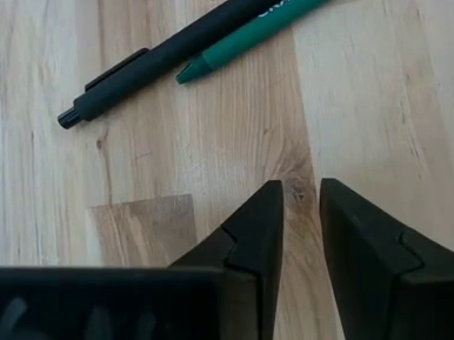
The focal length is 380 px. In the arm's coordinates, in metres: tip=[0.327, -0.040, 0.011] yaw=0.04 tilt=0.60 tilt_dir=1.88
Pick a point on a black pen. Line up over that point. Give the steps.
Black pen: pixel (219, 22)
Where the gripper would land: (309, 201)
Error right in the image ~ -0.029 m
Error up in the image ~ 0.063 m
Image right, in the arm's axes = (cos(yaw), sin(yaw)) = (cos(0.04), sin(0.04)) = (0.999, 0.040)
Image up, in the arm's axes = (-sin(yaw), cos(yaw)) = (-0.040, 0.999)
Move = error right * image right + error up * image up = -0.029 * (0.999, 0.040) + 0.063 * (-0.040, 0.999) = (-0.031, 0.062) m
Target = tip + move = (0.327, -0.040) + (-0.031, 0.062) = (0.296, 0.022) m
Distance to move = sqrt((-0.031)**2 + 0.062**2) = 0.069 m
Lined up already (within 0.02 m)? 0.069 >= 0.02, so no
